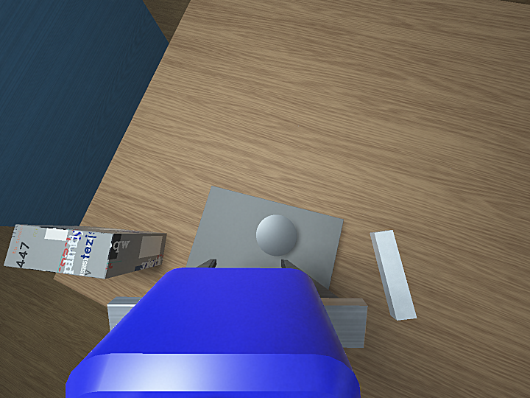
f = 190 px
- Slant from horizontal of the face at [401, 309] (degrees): 0°
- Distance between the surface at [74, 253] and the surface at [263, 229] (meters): 0.183 m
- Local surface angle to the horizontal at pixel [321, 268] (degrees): 0°
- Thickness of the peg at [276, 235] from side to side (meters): 0.046 m
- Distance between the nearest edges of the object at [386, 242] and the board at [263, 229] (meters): 0.037 m
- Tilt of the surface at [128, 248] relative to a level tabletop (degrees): 90°
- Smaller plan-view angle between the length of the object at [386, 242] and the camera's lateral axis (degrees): 81°
